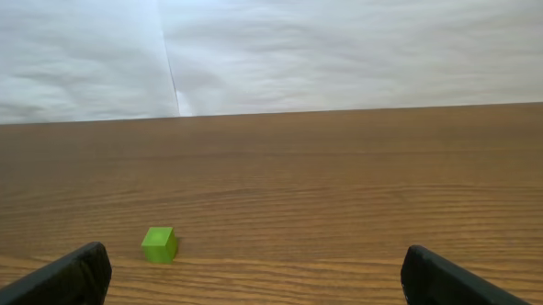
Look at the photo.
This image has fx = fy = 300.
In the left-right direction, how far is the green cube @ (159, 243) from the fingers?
Probably 10.8 cm to the left.
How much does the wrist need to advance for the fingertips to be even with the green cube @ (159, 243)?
The green cube @ (159, 243): 13.9 cm.
